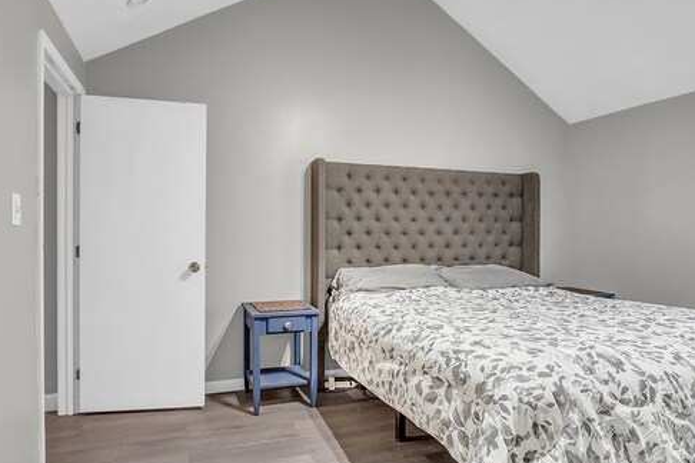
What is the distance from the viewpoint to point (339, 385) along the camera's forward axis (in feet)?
11.3

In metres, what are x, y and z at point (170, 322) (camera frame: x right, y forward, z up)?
(-1.15, 2.94, -0.59)

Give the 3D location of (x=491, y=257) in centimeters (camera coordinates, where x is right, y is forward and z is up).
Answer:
(123, 402, -22)

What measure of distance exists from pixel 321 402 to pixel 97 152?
2.20 metres

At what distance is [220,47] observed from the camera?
3.23m

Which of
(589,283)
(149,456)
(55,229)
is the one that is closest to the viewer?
(149,456)

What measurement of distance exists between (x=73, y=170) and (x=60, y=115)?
1.17 feet

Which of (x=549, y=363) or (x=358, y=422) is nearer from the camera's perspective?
(x=549, y=363)

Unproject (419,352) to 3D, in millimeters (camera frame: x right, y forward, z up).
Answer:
(315, 2063, -533)

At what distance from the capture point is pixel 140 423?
109 inches

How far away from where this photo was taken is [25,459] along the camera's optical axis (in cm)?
183

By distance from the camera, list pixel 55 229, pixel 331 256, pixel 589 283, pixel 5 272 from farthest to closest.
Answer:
pixel 589 283 → pixel 331 256 → pixel 55 229 → pixel 5 272

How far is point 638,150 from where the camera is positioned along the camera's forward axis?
381 cm

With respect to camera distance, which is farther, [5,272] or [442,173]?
[442,173]

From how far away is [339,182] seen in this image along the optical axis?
3445 millimetres

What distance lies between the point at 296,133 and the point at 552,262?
2667 mm

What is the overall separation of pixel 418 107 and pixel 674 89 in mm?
1858

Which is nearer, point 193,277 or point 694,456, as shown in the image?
point 694,456

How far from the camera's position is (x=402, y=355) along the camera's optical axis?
2.19 meters

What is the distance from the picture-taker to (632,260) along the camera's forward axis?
387 centimetres

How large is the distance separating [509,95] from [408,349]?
294cm

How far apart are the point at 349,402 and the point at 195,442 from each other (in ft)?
3.52

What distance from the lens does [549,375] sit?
1628 mm
